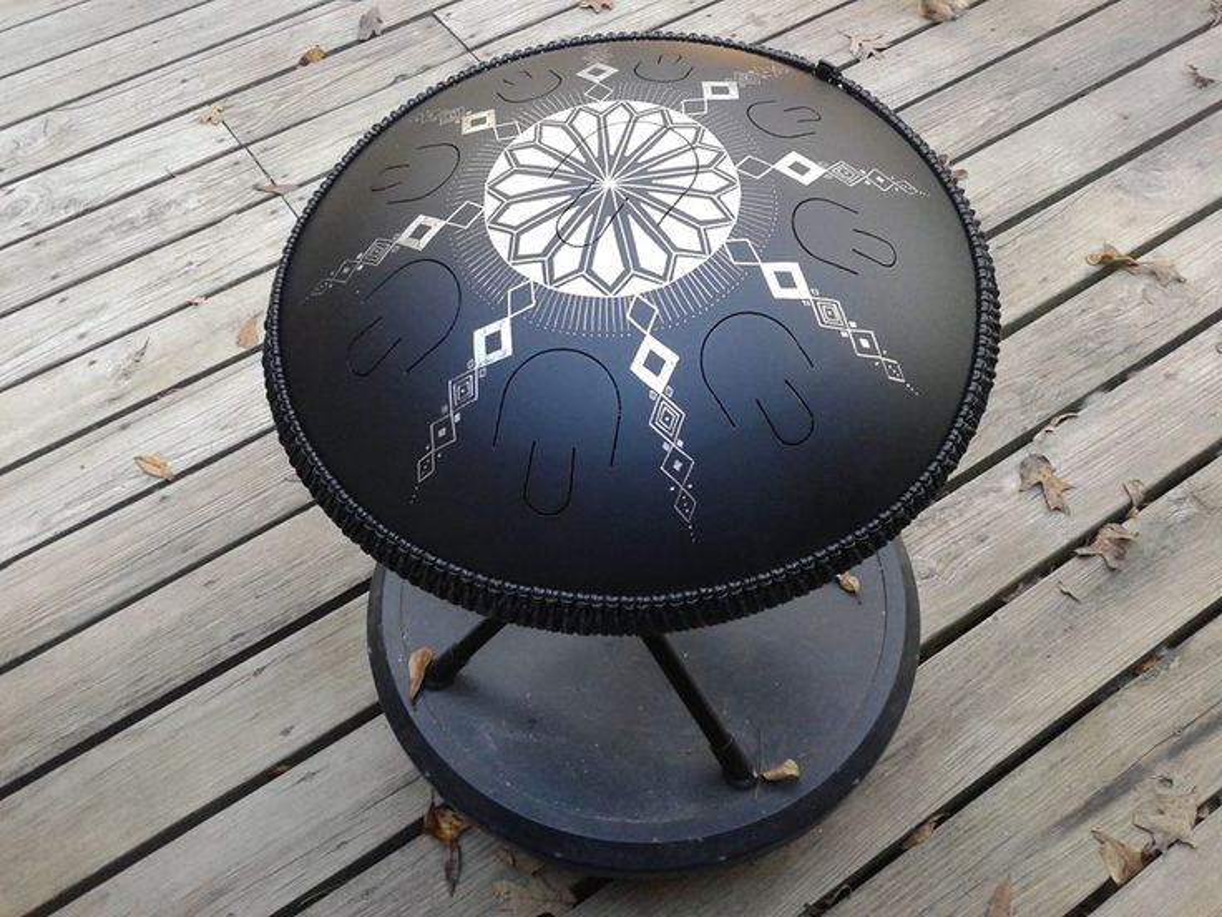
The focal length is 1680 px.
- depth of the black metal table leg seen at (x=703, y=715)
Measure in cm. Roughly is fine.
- I'd estimate 146 cm.
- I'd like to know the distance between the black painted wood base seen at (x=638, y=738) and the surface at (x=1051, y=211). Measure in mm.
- 892 mm or so.
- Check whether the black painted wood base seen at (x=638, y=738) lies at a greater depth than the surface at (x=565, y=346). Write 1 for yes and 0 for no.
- 1
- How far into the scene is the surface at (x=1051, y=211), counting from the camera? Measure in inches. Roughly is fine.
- The surface at (x=1051, y=211) sits about 80 in away.
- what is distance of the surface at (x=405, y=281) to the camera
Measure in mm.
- 1277 mm, roughly.
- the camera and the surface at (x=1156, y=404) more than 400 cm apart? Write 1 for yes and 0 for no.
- 0
